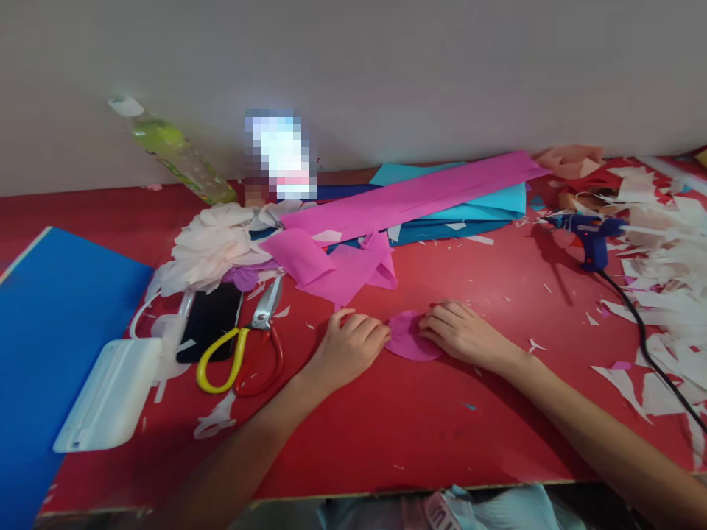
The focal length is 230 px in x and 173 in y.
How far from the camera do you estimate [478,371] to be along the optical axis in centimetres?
28.3

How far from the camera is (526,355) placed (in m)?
0.251

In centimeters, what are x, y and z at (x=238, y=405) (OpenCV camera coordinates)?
(-14.5, 23.7, 30.2)

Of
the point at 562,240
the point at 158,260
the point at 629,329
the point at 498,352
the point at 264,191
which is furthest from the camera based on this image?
the point at 264,191

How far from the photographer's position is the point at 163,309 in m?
0.391

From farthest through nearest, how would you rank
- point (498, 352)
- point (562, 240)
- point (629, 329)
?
point (562, 240)
point (629, 329)
point (498, 352)

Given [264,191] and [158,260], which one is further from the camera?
[264,191]

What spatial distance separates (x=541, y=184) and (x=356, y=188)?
1.262ft

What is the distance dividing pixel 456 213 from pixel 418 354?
0.319 metres

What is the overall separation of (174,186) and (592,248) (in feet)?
2.671

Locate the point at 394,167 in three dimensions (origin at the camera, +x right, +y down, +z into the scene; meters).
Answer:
(0.085, -0.261, 0.468)

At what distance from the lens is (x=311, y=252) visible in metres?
0.397

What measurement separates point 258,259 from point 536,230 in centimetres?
49.0

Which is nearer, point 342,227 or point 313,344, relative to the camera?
point 313,344

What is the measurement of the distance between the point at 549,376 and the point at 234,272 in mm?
466

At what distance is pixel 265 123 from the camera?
15.52 inches

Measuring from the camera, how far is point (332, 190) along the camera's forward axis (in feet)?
1.474

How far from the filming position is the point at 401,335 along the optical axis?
317 millimetres

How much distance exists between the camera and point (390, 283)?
0.360 meters

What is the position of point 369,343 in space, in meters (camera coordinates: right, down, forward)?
(0.020, 0.123, 0.272)

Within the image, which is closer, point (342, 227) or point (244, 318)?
point (244, 318)

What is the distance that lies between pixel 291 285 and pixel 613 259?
1.768ft

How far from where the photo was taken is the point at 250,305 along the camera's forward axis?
0.369 metres
